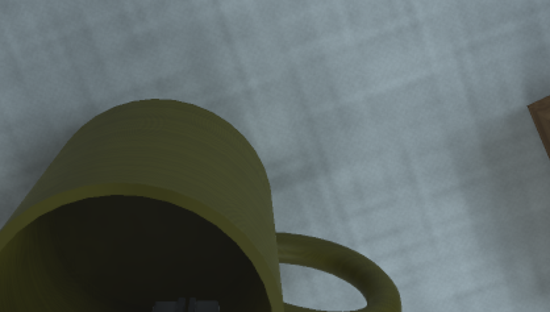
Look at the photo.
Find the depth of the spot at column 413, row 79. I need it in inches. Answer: around 10 inches
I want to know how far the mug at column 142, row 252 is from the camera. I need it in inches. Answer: around 11 inches
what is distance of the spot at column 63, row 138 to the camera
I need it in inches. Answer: around 10 inches
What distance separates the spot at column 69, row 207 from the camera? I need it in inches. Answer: around 10 inches
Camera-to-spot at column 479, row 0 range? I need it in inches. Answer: around 10 inches
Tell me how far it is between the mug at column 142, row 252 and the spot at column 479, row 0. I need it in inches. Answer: around 6 inches
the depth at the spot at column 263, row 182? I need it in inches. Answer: around 10 inches
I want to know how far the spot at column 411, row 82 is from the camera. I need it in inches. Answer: around 10 inches
